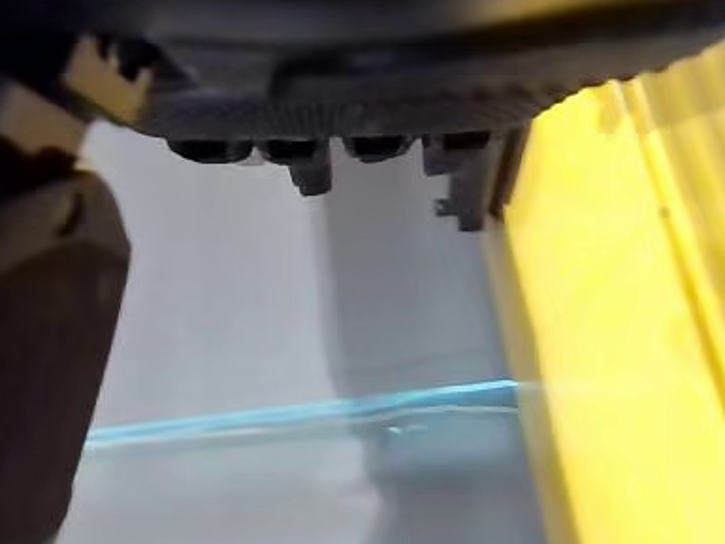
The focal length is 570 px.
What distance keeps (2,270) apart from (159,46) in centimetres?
2.7

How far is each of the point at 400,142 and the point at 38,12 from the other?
0.207ft

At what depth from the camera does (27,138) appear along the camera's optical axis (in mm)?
54

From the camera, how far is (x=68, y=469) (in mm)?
72

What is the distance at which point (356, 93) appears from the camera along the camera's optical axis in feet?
0.211

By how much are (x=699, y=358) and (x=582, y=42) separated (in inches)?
5.94

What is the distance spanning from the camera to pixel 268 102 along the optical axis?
0.068 m

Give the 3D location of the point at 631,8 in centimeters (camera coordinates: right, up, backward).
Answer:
(2.4, 2.3, -5.3)

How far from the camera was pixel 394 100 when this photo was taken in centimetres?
6.8

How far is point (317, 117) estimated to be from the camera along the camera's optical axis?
73 millimetres

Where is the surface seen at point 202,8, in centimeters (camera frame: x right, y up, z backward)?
(-1.4, 2.3, -4.8)

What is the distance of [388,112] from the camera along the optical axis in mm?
72

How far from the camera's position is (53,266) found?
5.8 centimetres

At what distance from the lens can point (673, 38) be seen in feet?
0.189

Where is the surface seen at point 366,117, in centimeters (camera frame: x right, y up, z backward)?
(0.1, 2.0, -7.3)
